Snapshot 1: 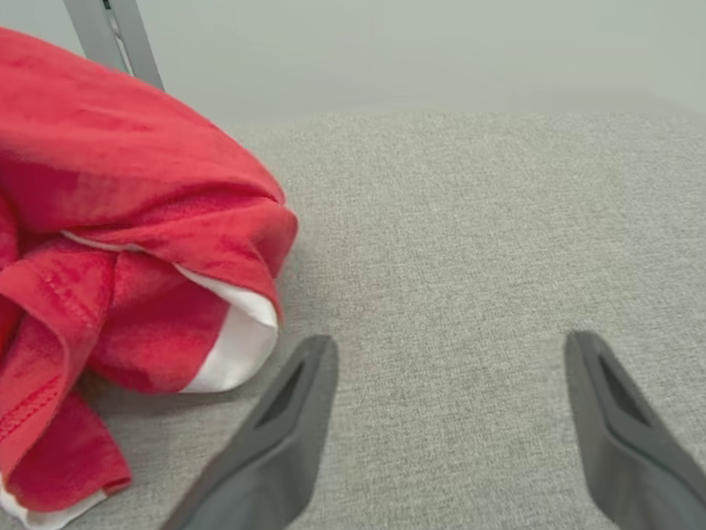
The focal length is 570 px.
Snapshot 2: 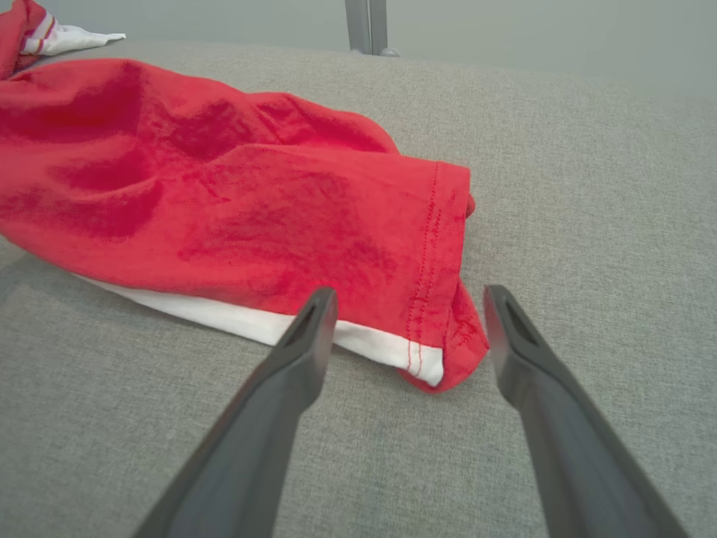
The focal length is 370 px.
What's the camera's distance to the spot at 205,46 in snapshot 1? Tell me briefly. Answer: Estimated at 73.8 centimetres.
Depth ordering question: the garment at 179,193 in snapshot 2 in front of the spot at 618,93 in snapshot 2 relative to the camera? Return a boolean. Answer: true
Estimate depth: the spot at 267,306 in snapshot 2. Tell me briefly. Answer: It's 19.3 centimetres away.
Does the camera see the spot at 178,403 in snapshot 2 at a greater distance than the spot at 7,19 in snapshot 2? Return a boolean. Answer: false
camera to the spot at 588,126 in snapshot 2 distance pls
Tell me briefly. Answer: Somewhere near 28.9 centimetres.
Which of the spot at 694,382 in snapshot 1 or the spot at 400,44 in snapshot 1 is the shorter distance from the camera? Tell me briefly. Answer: the spot at 694,382 in snapshot 1
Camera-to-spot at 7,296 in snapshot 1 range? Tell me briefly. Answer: About 17.4 centimetres.
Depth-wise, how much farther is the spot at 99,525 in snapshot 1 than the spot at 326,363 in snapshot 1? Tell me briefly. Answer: 7.9 centimetres, approximately.
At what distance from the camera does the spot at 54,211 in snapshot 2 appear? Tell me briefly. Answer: I'd say 18.8 centimetres.
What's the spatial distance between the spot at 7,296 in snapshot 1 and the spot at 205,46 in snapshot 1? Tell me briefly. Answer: Looks like 63.1 centimetres.
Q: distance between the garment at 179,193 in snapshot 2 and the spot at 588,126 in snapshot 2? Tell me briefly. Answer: It comes to 31.1 centimetres.
